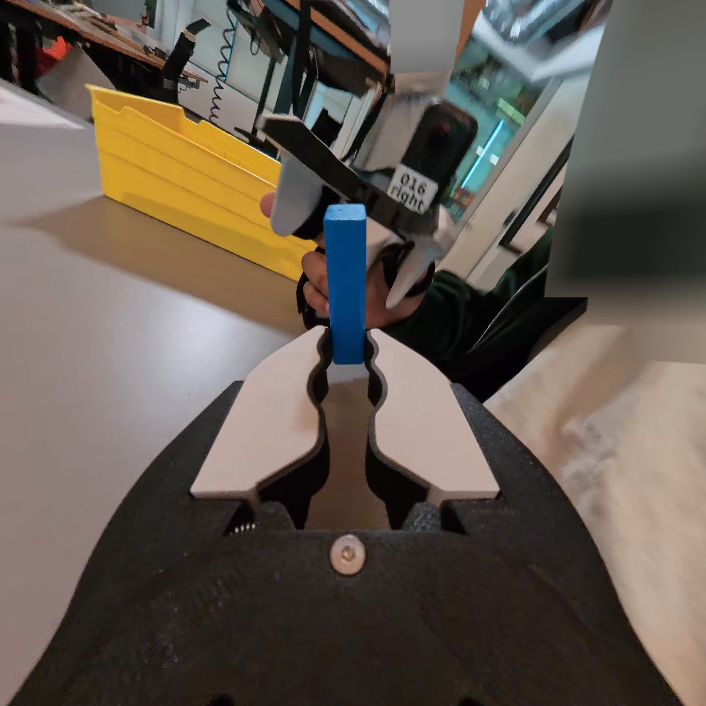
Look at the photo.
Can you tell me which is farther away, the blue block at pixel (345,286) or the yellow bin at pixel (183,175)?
The yellow bin.
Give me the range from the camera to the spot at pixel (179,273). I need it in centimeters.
30.0 centimeters.
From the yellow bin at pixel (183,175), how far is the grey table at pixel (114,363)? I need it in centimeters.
25.1 centimeters.
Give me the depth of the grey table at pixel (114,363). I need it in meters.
0.191 meters.
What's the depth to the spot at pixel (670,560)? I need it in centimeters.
15.8 centimeters.
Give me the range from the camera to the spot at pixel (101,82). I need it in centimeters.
217.8 centimeters.
